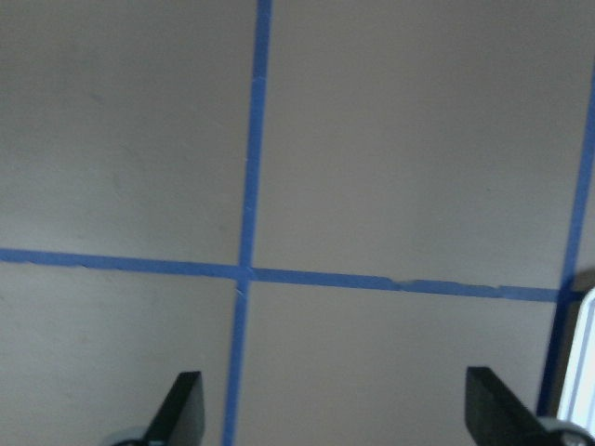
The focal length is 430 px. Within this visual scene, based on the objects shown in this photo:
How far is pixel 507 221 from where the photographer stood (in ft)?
1.02

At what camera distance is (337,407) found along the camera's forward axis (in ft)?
1.07

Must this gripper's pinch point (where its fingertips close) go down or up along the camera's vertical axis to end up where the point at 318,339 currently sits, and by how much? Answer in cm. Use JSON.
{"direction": "down", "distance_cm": 2.9}

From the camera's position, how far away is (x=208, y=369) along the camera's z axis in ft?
1.05

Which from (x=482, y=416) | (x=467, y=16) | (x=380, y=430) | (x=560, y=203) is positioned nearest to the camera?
(x=482, y=416)

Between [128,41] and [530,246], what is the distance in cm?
31.6

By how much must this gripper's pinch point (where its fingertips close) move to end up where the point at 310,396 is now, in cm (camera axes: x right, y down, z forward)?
(-0.6, 7.3, 16.5)

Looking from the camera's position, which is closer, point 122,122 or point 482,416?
point 482,416

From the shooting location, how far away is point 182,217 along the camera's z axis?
0.30 m

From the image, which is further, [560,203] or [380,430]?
[380,430]

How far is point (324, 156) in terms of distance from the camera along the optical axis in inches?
11.77

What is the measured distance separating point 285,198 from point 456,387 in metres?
0.20

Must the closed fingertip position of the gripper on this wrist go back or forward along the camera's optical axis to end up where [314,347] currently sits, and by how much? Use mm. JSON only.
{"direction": "forward", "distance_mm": 159}

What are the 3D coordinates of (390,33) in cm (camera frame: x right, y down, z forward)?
(5.9, -12.5, 28.9)

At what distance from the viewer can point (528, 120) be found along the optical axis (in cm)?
30.0

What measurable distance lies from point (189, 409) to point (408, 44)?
261 millimetres

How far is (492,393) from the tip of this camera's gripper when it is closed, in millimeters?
57

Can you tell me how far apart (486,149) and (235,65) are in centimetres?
18.3

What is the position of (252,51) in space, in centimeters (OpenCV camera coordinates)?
(-3.4, -11.3, 28.8)

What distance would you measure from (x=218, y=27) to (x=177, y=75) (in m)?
0.04

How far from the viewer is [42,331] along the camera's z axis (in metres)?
0.31

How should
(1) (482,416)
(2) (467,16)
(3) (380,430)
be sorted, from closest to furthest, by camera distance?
(1) (482,416)
(2) (467,16)
(3) (380,430)

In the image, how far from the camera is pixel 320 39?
0.29 metres

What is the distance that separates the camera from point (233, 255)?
1.007ft

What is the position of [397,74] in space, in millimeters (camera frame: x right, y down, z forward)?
(64, -99, 293)

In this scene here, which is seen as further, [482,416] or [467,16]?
[467,16]

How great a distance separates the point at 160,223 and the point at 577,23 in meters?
0.32
